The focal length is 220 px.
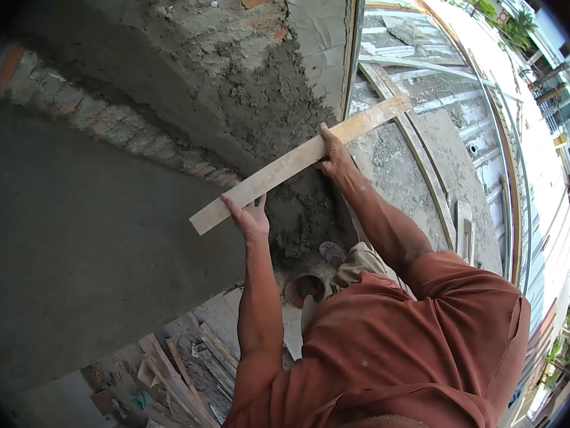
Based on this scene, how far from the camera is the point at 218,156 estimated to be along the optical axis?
2.592 feet

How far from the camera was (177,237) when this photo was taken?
63.1 centimetres

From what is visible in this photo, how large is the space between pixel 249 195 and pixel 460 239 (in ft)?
3.596

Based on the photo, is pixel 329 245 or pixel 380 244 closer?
pixel 380 244

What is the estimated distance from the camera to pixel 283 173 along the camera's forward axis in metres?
0.524

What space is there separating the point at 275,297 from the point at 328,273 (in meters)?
0.976

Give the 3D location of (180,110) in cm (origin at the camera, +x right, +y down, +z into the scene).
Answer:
(-25.8, -26.0, 45.7)

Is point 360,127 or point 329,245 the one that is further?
point 329,245

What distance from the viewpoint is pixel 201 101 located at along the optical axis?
0.471 m

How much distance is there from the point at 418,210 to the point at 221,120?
97.5cm

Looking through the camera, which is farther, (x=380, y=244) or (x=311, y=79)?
(x=311, y=79)

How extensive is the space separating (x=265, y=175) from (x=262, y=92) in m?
0.259

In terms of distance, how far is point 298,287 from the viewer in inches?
52.10

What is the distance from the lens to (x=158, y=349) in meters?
1.502

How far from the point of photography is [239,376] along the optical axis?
278 mm

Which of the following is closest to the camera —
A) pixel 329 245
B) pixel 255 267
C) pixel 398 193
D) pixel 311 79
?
pixel 255 267

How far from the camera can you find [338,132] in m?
0.513

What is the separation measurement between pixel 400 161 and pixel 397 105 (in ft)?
1.819

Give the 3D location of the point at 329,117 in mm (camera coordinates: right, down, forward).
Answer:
(187, -405, 848)

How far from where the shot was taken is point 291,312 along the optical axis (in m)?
1.334

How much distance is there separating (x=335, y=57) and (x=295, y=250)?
1065 millimetres

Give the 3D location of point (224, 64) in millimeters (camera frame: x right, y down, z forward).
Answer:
(-137, -345, 405)

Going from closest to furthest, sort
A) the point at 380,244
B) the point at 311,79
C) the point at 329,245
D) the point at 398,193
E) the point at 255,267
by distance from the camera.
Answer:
1. the point at 380,244
2. the point at 255,267
3. the point at 311,79
4. the point at 398,193
5. the point at 329,245
